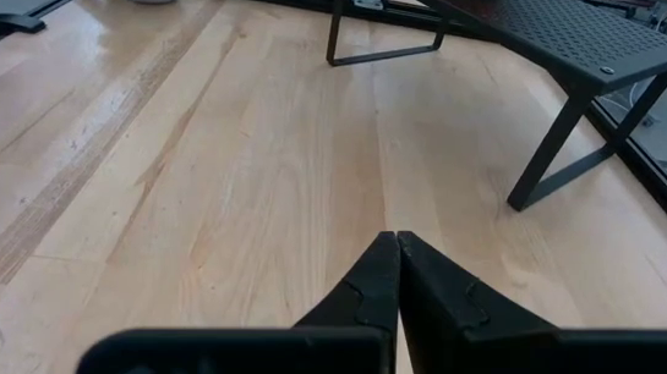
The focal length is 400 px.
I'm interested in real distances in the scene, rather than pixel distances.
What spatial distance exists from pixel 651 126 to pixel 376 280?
10.618 ft

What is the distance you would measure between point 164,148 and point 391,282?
1.071 feet

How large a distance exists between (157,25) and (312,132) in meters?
0.300

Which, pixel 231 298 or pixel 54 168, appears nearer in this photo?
pixel 231 298

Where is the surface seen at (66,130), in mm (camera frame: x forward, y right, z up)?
(355, -232, 50)

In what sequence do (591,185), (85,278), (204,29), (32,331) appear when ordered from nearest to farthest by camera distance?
(32,331)
(85,278)
(591,185)
(204,29)

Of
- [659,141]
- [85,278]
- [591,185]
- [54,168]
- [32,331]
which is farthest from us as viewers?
[659,141]

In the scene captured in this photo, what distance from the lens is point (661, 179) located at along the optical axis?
39.9 cm

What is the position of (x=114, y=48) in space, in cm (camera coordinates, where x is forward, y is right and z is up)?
(47.5, -25.8, 16.4)

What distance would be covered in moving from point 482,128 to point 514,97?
123mm

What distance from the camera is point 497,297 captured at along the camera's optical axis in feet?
0.217

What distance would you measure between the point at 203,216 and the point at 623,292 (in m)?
0.335

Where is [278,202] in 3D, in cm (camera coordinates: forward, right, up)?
(32.5, -4.4, -1.2)

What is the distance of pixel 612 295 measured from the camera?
0.979 feet

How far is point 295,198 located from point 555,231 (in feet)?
0.763

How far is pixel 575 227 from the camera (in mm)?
352

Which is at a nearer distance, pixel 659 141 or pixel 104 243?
pixel 104 243

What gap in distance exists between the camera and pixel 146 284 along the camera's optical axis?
0.256 m

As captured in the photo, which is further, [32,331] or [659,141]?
[659,141]

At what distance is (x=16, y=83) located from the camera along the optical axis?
1.289ft

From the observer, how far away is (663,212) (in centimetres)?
38.8

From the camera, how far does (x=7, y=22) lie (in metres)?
0.466

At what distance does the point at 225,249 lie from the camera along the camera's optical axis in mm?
284
